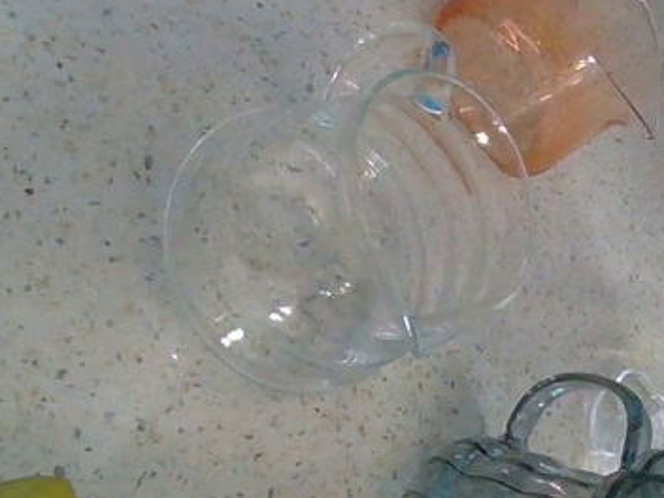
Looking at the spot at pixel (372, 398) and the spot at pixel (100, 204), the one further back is the spot at pixel (372, 398).
